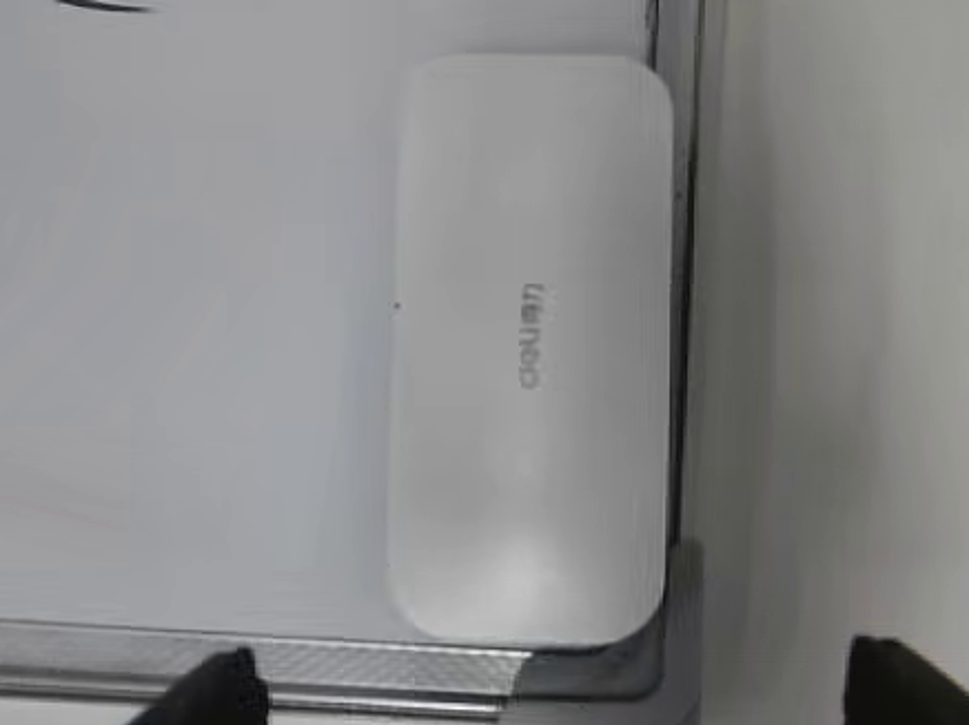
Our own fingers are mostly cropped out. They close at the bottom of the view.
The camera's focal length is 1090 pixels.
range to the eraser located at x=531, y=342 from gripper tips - 5.2 in
